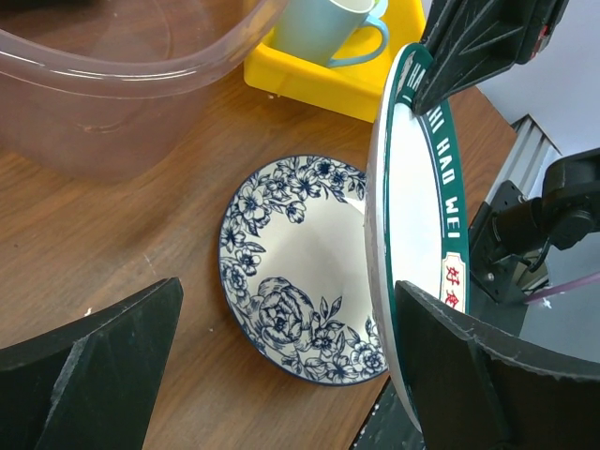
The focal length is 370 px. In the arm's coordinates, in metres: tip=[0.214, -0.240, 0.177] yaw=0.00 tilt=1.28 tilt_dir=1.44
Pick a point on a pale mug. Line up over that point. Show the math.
Pale mug: pixel (327, 28)
Spot straight below the gripper: (205, 336)
Gap right in the image ≈ 0.072 m
Gap up in the image ≈ 0.289 m
Image right, in the arm's axes = (cos(yaw), sin(yaw)) = (cos(0.00), sin(0.00)) = (1.000, 0.000)
Image up, in the arm's axes = (-sin(yaw), cos(yaw)) = (0.000, 1.000)
Move = gap right * image right + gap up * image up = 0.072 * (1.000, 0.000) + 0.289 * (0.000, 1.000) = (0.072, 0.289) m
Target = tip + move = (0.214, -0.240) + (0.072, 0.289) = (0.286, 0.049) m
Length of the move = sqrt(0.072^2 + 0.289^2) = 0.298 m
Lined up before the move (within 0.02 m)? 0.298 >= 0.02, so no
